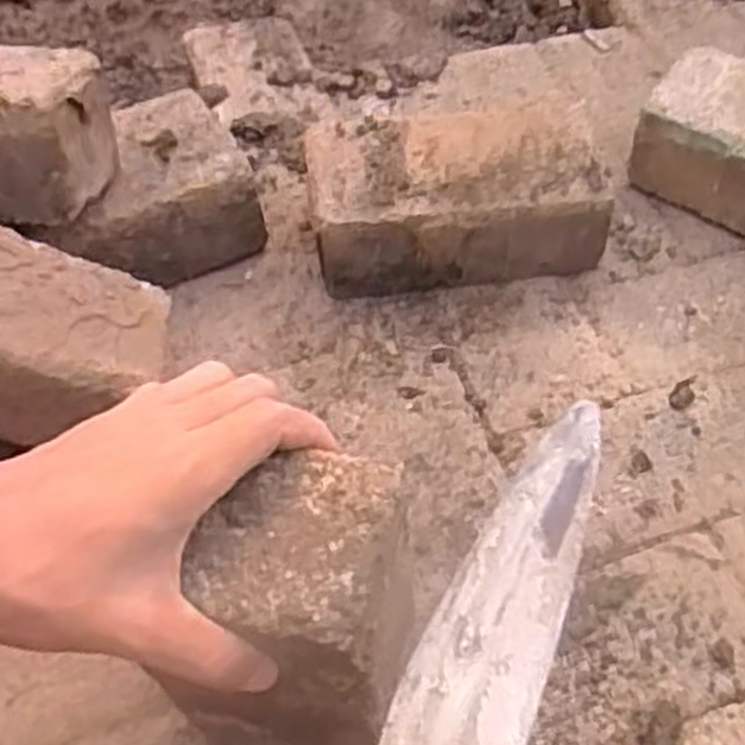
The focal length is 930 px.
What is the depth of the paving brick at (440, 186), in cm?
69.0
